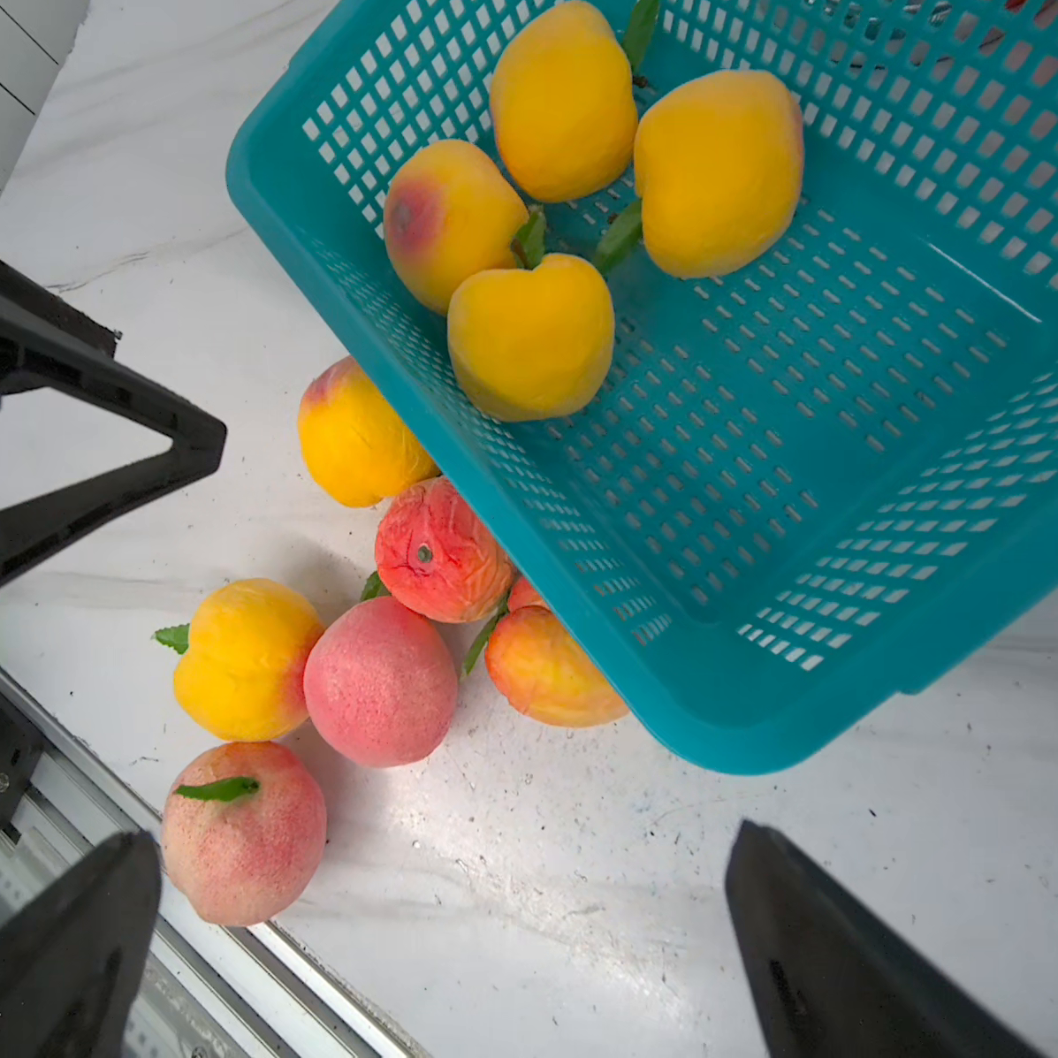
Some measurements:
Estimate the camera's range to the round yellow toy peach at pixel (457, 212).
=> 29.1 centimeters
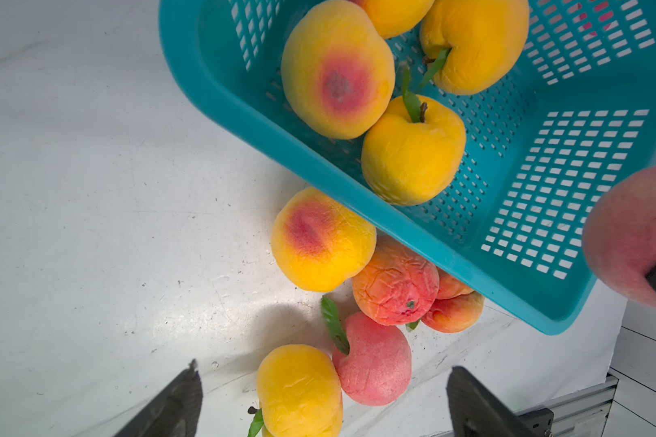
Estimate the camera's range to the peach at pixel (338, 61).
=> 15.5 centimeters
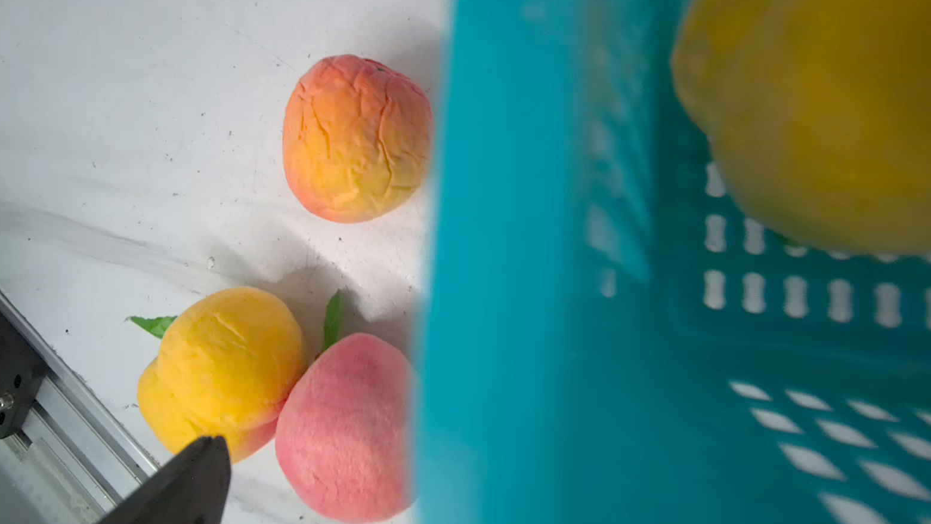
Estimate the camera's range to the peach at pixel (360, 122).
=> 15.6 centimeters
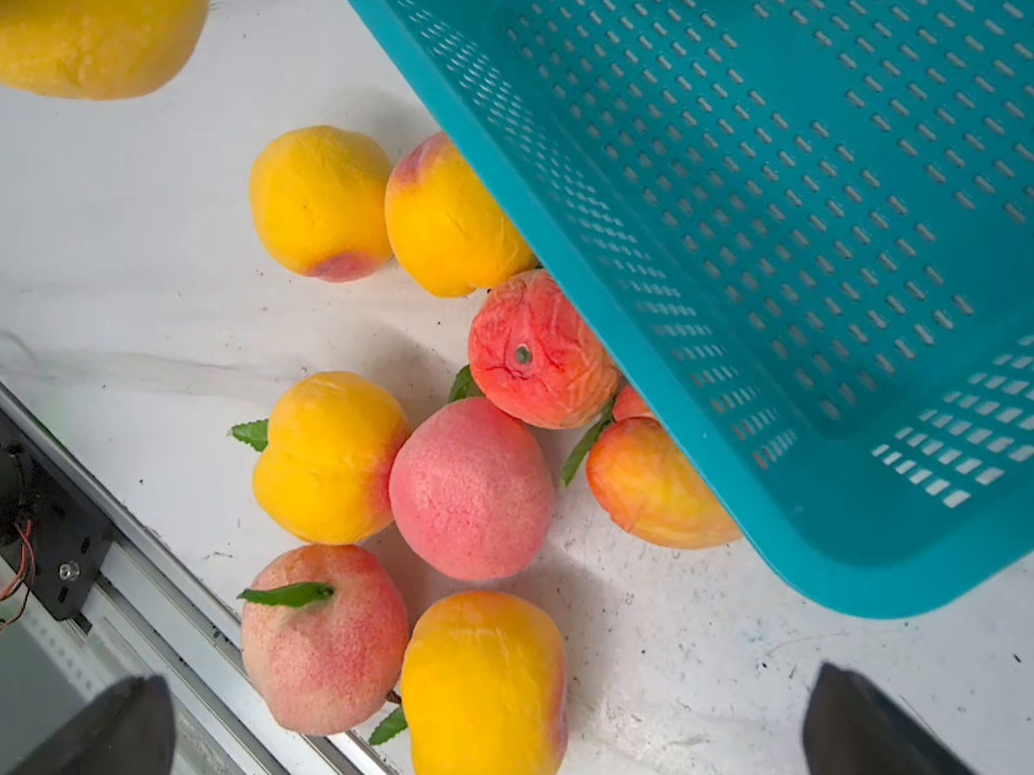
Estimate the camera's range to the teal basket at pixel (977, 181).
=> 28.0 centimeters
